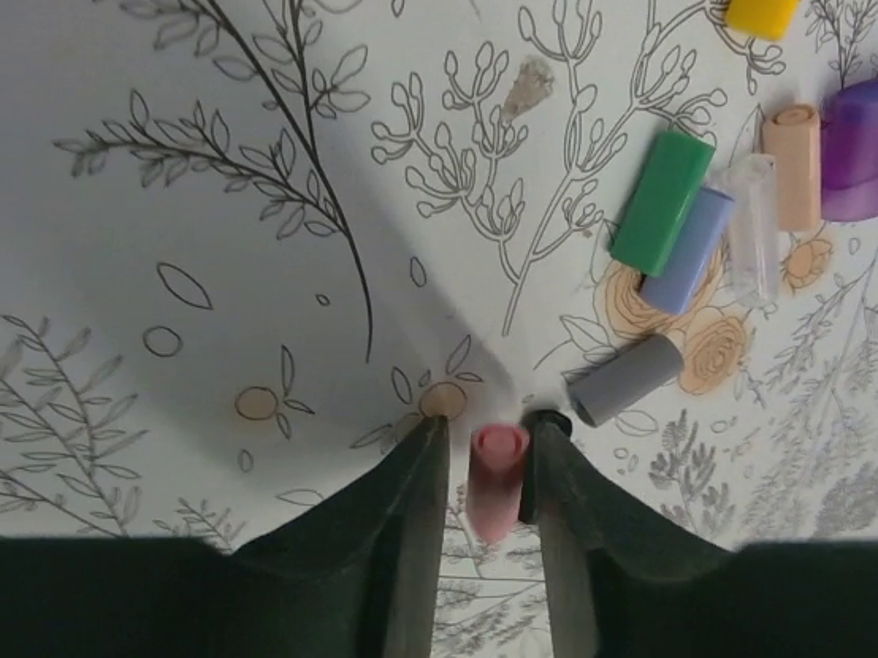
From the hand's current position, the purple cap near (x=875, y=116) is to the right.
The purple cap near (x=875, y=116) appears at a camera distance of 14.8 centimetres.
